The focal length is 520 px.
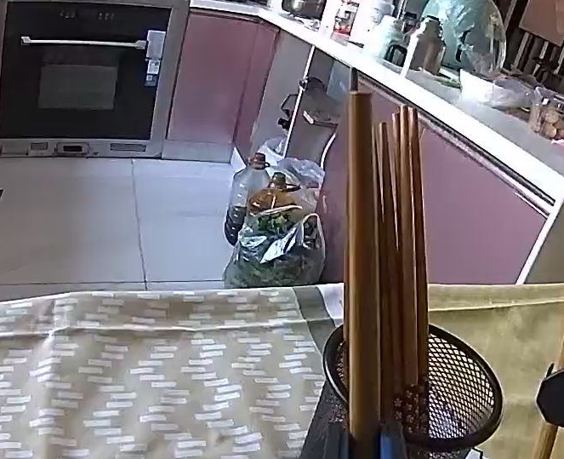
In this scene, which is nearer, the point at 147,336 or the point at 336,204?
the point at 147,336

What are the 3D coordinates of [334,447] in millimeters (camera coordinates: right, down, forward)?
(10, 45, 103)

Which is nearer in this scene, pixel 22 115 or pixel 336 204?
pixel 336 204

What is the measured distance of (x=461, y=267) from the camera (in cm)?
96.0

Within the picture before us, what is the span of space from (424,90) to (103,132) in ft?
5.734

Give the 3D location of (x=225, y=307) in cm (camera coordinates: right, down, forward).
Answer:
(-4.4, 5.9, 39.9)

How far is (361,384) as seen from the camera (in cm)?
11.6

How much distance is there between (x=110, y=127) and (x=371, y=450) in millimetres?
2487

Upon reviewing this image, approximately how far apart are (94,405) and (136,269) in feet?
4.808

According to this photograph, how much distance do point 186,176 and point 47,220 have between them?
0.750 meters

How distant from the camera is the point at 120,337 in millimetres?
346

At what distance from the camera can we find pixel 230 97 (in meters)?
2.494

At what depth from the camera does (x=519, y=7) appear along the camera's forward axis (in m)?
3.241

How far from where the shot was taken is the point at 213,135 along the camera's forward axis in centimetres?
257.8

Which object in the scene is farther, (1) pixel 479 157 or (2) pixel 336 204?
(2) pixel 336 204

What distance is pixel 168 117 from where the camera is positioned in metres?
2.448

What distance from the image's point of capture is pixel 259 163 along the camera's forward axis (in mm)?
1849
